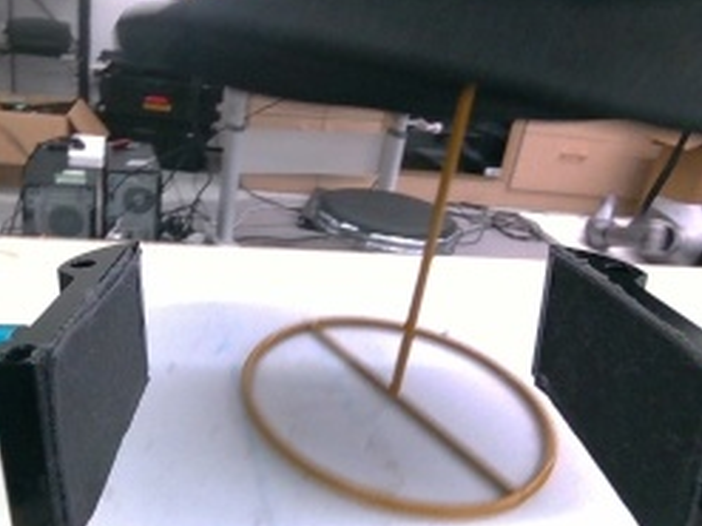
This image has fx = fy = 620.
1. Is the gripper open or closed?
The gripper is open, with a wide gap between its two jaws.
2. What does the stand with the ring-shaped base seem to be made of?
It seems to be made of copper-coloured metal wire or rod.
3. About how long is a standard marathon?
About 42 kilometres.
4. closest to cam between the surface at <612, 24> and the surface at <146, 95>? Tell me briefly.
The surface at <612, 24> is closer to the camera.
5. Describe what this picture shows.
Two black gripper jaws are on either side of a copper-coloured wire stand with a round base on a white table, with something dark on top of the stand and a cluttered room behind.
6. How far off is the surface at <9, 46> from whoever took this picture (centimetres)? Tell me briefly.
It's 249 cm away.
